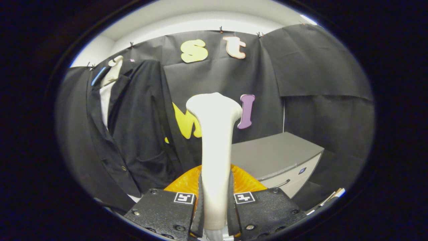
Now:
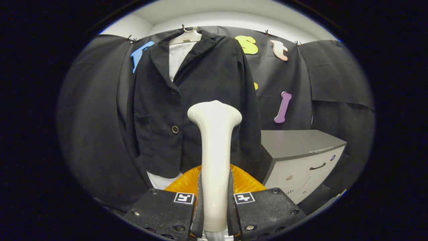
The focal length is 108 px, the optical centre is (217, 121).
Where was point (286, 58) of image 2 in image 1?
[243, 55]
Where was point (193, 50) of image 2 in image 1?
[112, 95]
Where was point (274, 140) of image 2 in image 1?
hidden
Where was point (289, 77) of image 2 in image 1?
[249, 76]
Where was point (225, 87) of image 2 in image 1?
[141, 130]
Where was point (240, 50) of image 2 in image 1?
[158, 73]
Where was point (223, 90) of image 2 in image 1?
[140, 133]
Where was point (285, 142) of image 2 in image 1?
hidden
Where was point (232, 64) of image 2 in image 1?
[144, 100]
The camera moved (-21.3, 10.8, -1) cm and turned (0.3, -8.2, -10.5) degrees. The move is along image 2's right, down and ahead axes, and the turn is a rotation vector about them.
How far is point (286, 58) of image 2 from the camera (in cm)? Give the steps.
Match in image 1: (243, 55)
Lens distortion: too large to triangulate
Depth ≈ 64.6 cm
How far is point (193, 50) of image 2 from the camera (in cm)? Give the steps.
Match in image 1: (112, 95)
Lens distortion: too large to triangulate
Depth ≈ 26.5 cm
